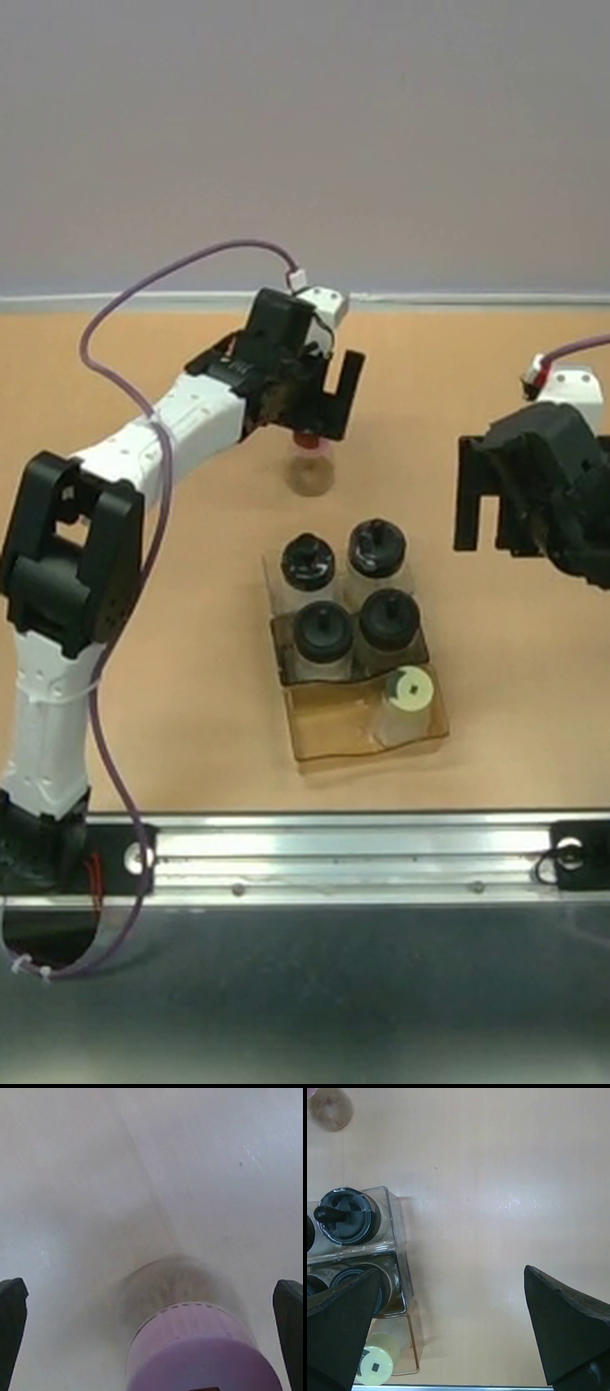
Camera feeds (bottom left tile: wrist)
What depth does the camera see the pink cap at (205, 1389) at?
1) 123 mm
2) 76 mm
1
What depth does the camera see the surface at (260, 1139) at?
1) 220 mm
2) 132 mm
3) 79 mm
1
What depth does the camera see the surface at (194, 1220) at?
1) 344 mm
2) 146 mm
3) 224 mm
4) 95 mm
3
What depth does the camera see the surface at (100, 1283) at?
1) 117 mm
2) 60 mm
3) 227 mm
3
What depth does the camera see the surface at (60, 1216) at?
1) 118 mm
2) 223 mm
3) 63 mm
2
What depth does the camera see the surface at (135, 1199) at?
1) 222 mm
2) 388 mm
1
